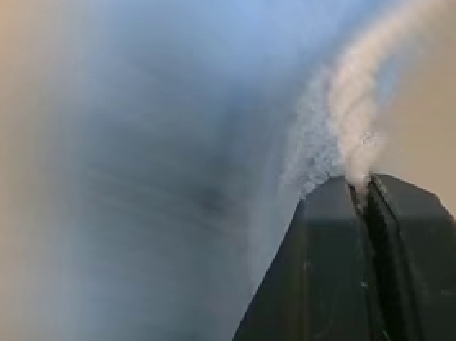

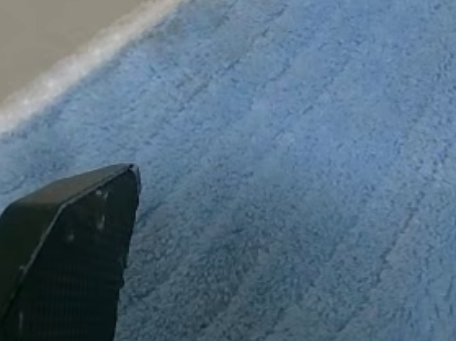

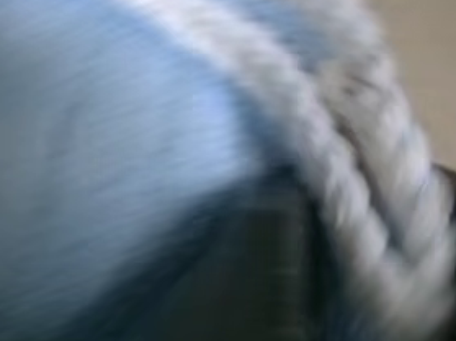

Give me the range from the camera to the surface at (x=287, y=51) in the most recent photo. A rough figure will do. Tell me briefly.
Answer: Looks like 0.09 m.
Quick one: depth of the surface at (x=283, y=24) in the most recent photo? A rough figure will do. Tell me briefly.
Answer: Maybe 0.09 m.
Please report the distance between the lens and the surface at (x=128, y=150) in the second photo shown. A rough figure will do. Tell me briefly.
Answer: Roughly 0.12 m from the viewpoint.
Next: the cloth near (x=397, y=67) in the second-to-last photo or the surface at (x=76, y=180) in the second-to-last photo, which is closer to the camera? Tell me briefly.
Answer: That would be the surface at (x=76, y=180) in the second-to-last photo.
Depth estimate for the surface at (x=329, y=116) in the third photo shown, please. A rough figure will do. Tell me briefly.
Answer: Looks like 0.08 m.
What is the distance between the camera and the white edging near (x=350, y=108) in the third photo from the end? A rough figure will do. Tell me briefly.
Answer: Roughly 0.10 m.
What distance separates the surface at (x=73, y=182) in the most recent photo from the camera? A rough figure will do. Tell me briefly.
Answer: About 0.09 m from the camera.
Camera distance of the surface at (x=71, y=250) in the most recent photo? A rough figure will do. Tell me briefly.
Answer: About 0.08 m from the camera.
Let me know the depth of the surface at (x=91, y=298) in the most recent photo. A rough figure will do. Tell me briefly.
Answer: It's roughly 0.08 m from the lens.
